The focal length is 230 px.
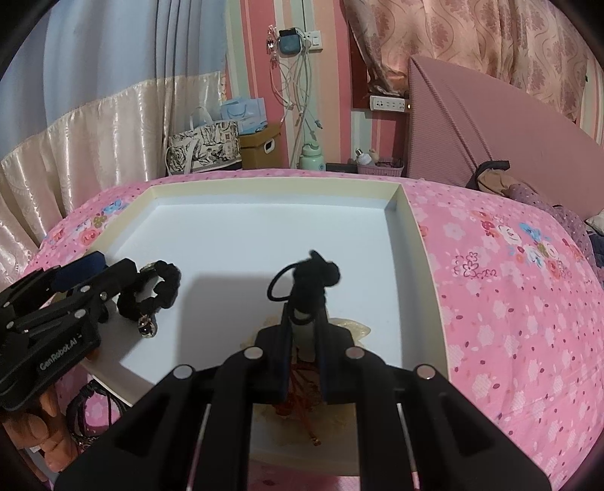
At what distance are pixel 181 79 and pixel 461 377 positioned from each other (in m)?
0.93

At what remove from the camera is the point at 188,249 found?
215 mm

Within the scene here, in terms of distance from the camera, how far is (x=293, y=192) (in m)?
0.25

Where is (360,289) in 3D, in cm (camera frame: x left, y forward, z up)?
(-4.3, 16.7, -3.1)

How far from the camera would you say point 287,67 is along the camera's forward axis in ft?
2.41

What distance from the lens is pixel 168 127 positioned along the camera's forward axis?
56.4cm

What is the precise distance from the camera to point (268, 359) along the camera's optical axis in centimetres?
7.4

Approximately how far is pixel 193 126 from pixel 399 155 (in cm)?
84.6

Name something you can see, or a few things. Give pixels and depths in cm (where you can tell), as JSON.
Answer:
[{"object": "pink floral bedspread", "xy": [510, 302]}, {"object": "tray", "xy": [415, 227], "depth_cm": 16.6}, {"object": "bow", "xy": [308, 281]}]

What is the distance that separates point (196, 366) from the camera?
0.13 metres

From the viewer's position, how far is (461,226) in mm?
201

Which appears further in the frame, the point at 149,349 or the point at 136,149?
the point at 136,149

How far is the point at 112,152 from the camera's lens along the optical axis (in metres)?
0.42

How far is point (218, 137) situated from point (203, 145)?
0.05 m

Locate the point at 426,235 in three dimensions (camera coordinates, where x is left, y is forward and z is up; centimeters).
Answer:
(-11.9, 20.1, 1.2)

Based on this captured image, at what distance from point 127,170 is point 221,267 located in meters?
0.54

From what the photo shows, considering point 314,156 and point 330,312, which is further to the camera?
point 314,156

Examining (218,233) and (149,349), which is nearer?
(149,349)
